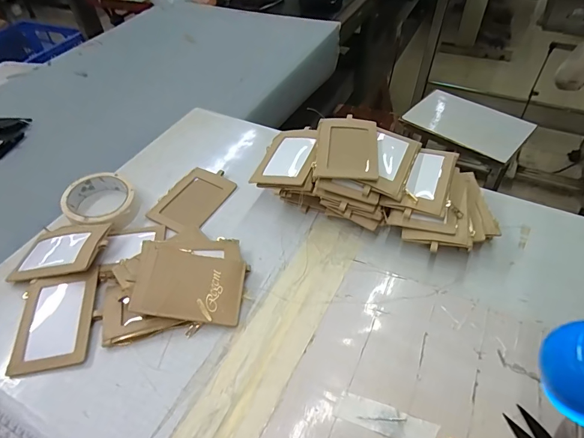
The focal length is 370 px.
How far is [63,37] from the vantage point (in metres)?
2.03

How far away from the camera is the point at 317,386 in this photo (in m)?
0.35

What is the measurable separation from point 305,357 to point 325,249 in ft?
0.44

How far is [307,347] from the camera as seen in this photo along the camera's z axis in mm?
377

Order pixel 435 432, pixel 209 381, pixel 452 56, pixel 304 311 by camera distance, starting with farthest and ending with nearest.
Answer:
pixel 452 56 > pixel 304 311 > pixel 209 381 > pixel 435 432

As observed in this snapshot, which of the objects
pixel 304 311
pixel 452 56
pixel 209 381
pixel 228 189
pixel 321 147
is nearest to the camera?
pixel 209 381

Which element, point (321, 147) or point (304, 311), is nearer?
point (304, 311)

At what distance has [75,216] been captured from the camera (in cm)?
46.9

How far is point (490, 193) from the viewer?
1.738 ft

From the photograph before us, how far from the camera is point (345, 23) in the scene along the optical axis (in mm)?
1088

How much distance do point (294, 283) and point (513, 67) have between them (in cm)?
224.2

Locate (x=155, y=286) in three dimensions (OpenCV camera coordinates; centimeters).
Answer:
(-14.3, 7.1, 38.7)

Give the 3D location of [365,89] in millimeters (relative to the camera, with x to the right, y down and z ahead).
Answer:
(312, -550, 1588)

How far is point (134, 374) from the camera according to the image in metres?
0.36

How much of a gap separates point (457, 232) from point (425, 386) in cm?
16.7

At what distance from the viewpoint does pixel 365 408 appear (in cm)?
33.7

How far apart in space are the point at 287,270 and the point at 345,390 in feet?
0.48

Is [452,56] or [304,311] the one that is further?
[452,56]

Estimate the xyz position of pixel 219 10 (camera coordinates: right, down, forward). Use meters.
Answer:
(-0.208, -0.603, 1.076)

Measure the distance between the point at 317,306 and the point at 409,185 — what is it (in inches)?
7.07

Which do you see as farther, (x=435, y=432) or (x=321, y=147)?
(x=321, y=147)

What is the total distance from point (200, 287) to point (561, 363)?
353mm

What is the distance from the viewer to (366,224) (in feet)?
1.47
